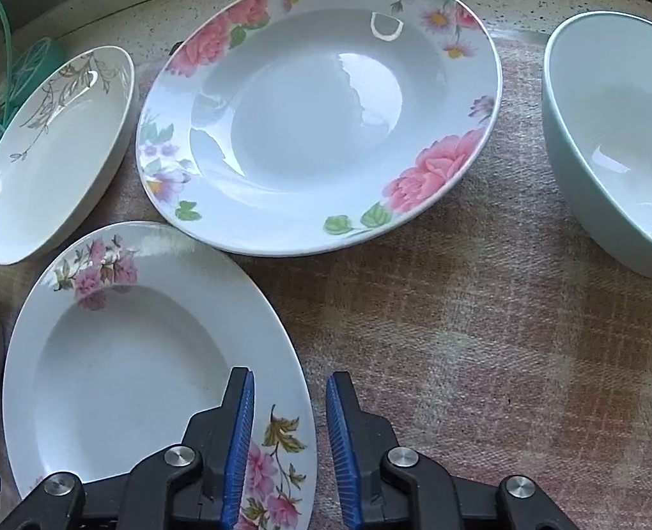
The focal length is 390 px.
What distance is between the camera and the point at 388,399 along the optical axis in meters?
0.149

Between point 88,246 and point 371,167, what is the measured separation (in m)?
0.146

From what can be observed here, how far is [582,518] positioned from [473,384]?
8.3cm

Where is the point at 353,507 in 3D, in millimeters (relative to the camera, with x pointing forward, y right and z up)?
(67, 7, -48)

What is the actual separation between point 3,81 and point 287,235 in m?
0.473

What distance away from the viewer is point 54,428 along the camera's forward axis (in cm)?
17.2

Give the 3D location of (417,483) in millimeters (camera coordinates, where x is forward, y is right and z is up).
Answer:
(68, 19, -42)

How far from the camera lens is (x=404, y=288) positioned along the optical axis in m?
0.159

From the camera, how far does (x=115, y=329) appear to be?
179mm

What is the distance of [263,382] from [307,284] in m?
0.048

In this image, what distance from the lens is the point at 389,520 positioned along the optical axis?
0.063 m

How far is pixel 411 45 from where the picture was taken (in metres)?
0.176

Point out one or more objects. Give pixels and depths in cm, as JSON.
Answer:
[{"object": "pink checked cloth", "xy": [539, 357], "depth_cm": 13.8}]

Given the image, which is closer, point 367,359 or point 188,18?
point 367,359

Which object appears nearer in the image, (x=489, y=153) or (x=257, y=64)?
(x=489, y=153)

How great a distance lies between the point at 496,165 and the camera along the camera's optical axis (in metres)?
0.163

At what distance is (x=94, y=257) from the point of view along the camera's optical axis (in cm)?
17.6

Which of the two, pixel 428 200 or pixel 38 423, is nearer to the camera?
pixel 428 200
